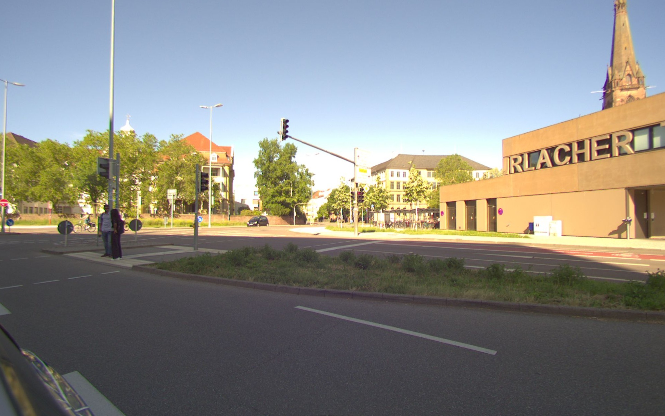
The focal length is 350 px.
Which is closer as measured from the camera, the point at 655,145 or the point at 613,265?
the point at 613,265

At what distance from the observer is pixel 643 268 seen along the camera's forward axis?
9.30m

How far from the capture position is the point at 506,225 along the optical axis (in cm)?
2796

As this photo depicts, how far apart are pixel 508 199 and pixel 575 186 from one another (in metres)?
5.58

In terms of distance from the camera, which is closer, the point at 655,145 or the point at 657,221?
the point at 655,145

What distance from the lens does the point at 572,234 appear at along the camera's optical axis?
22.5m

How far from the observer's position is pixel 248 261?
978cm

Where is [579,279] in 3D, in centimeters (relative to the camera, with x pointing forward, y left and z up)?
(676, -493, -139)

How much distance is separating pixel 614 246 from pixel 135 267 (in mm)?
19222

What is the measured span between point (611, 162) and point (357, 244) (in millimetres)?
16112

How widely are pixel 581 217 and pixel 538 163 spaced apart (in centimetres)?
488

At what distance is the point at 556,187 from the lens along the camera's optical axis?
23657 mm

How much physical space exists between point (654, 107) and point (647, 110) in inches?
13.7

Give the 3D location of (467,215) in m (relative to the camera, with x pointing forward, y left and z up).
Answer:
(33.18, -13.46, -0.83)

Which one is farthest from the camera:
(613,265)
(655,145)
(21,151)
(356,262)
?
(21,151)

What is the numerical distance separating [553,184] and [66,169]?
83.1 m

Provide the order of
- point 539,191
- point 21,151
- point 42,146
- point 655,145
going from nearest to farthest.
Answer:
1. point 655,145
2. point 539,191
3. point 21,151
4. point 42,146

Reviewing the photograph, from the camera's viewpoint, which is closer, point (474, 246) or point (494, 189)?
point (474, 246)

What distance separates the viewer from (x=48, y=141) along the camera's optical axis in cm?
6656

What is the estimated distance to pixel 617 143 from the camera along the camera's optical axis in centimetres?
1987

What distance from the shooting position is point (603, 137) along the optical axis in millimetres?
20720

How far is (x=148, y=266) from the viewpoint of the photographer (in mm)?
9197

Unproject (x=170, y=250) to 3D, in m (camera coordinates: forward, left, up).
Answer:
(14.36, 6.53, -1.77)
